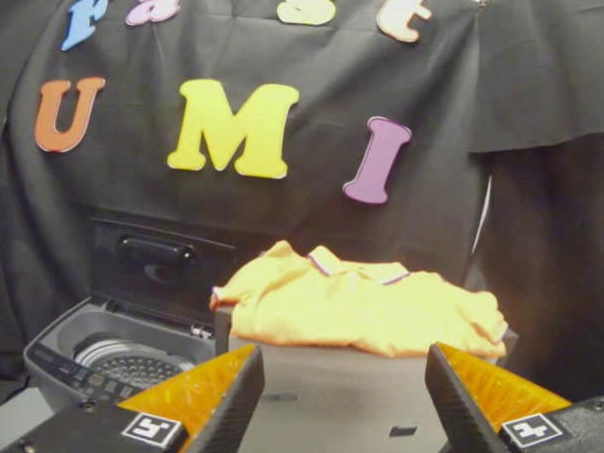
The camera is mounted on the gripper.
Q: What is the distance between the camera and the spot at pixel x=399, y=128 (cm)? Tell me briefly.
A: From the viewpoint of this photo, the spot at pixel x=399, y=128 is 90.9 centimeters away.
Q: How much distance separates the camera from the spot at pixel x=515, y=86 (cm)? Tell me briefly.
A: The range from the camera to the spot at pixel x=515, y=86 is 62.8 centimeters.
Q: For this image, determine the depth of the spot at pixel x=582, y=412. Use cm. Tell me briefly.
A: The spot at pixel x=582, y=412 appears at a camera distance of 4.9 centimeters.
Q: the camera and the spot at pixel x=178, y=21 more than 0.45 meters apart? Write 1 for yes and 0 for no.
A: 1
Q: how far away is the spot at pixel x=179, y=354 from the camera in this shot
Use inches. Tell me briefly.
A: The z-distance from the camera to the spot at pixel x=179, y=354 is 26.0 inches.
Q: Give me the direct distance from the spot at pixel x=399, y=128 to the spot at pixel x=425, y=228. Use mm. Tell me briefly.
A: From the spot at pixel x=399, y=128 to the spot at pixel x=425, y=228 it is 366 millimeters.
